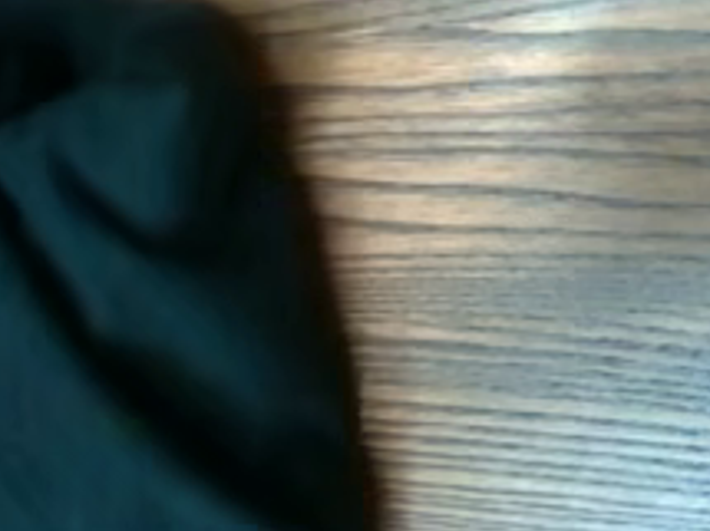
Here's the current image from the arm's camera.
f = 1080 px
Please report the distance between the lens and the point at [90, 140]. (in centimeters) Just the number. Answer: 24.2
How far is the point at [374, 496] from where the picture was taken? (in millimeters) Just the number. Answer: 279
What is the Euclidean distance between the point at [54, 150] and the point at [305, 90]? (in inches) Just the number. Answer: 2.3
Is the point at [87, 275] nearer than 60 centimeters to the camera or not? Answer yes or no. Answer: Yes.
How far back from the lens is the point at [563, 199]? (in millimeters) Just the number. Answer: 232
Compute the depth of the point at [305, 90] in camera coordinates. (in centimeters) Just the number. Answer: 25.0
